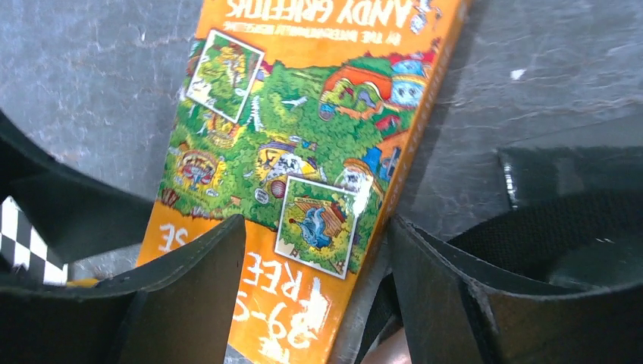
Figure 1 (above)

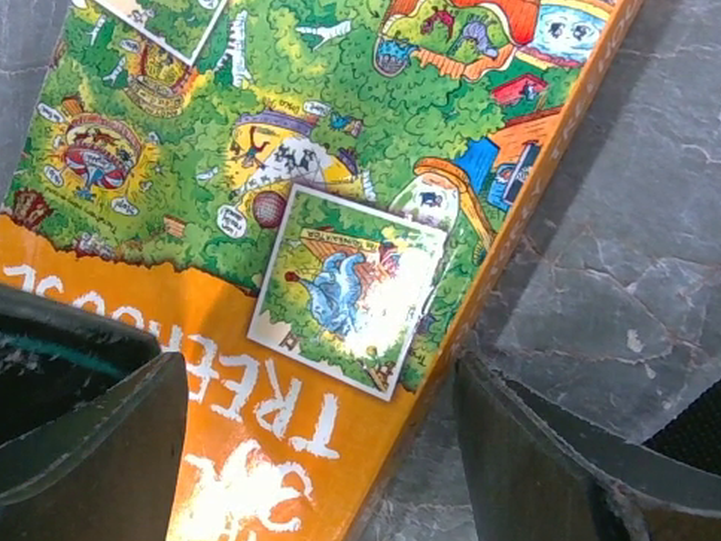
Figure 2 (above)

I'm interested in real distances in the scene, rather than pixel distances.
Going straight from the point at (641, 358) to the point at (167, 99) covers thirteen centimetres.
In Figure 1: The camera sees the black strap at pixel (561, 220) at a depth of eleven centimetres.
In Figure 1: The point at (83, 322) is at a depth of five centimetres.
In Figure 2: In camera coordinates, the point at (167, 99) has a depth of sixteen centimetres.
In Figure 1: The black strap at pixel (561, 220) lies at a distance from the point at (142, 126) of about twenty-six centimetres.
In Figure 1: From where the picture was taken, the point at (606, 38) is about twelve centimetres away.
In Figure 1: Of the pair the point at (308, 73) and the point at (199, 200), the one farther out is the point at (199, 200).
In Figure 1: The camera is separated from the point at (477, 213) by fourteen centimetres.
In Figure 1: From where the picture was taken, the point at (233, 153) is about sixteen centimetres away.
